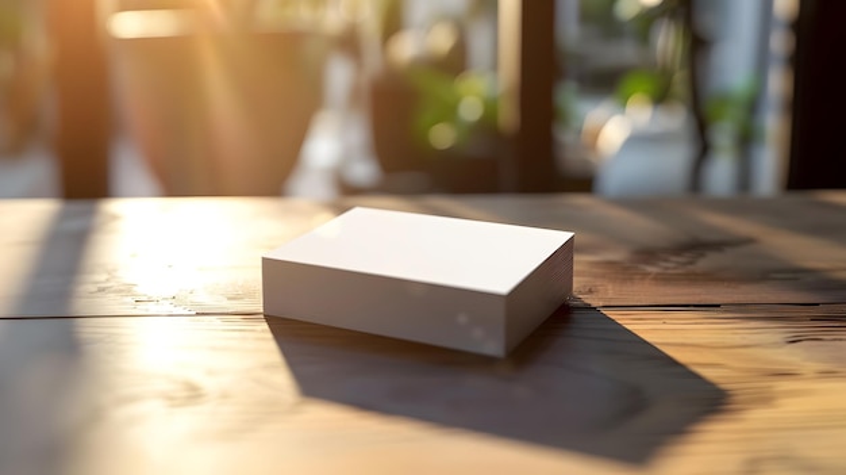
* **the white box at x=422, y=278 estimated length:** 10.5 centimeters
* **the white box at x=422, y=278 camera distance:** 49.0 centimeters
